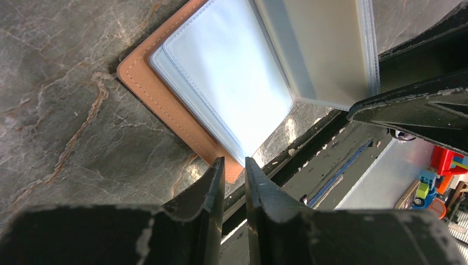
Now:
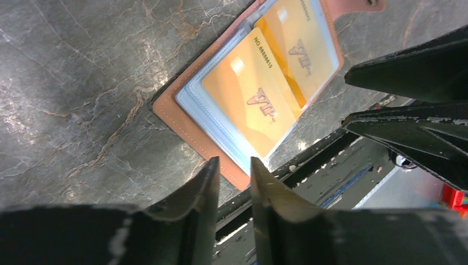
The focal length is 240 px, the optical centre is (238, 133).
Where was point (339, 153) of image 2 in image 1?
[340, 131]
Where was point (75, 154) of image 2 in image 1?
[21, 170]
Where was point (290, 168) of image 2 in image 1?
[289, 152]
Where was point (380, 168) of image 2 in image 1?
[379, 142]
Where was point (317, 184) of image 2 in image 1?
[318, 166]
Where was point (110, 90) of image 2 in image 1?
[58, 80]
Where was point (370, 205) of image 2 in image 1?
[368, 180]
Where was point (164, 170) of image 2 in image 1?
[147, 174]
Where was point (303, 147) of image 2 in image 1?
[303, 128]
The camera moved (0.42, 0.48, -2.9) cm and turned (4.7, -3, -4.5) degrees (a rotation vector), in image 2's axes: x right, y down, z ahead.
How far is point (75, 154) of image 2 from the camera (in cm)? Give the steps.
Same point in image 1: (21, 170)
Lens distortion: small
Corrected for the turn = (21, 170) rotated by (-4.7, 3, 4.5) degrees = (37, 172)
Parallax in x = 37 - 75 = -38 px
Pixels from centre = 37 - 238 = -201 px
Depth = (focal length * move right - pixels from centre * move ahead) / parallax = (240 * 0.42 - (-201) * (-2.9)) / (-38) = (100.8 - 582.9) / (-38) = -482.1 / (-38) = 12.7 cm
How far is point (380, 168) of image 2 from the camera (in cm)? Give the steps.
Same point in image 1: (379, 142)
Lens distortion: small
Corrected for the turn = (379, 142) rotated by (-4.7, 3, 4.5) degrees = (396, 174)
Parallax in x = 396 - 380 = 16 px
Pixels from centre = 396 - 238 = 158 px
Depth = (focal length * move right - pixels from centre * move ahead) / parallax = (240 * 0.42 - 158 * (-2.9)) / 16 = (100.8 - (-458.2)) / 16 = 559 / 16 = 34.9 cm
